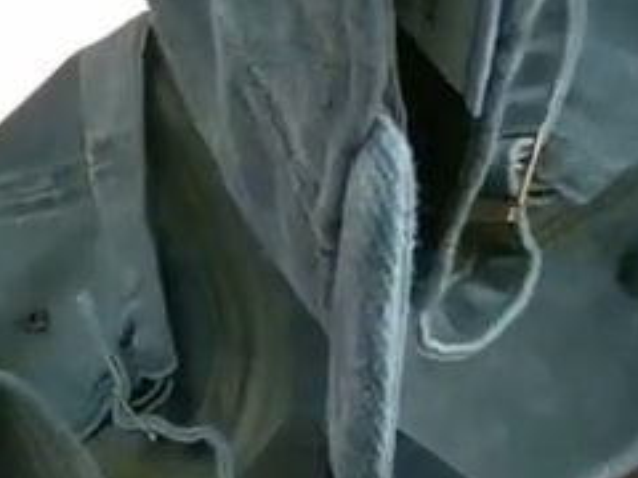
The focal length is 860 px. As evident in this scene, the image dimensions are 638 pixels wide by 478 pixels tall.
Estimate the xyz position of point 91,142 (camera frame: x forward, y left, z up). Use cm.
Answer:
(23.6, 6.3, 2.6)

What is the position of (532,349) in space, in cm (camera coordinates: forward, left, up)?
(19.0, -4.7, -2.4)

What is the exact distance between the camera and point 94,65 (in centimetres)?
24.1

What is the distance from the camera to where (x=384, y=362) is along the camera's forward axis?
79 mm

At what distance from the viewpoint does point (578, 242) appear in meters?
0.193

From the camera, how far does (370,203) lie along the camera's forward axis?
7.4 centimetres

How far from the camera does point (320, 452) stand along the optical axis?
0.093 m

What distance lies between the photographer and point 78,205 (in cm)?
23.4

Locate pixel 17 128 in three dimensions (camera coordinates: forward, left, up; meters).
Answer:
(0.238, 0.084, 0.030)

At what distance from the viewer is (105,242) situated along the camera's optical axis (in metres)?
0.232

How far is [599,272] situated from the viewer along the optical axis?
0.647 ft

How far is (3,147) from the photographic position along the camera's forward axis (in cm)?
23.6
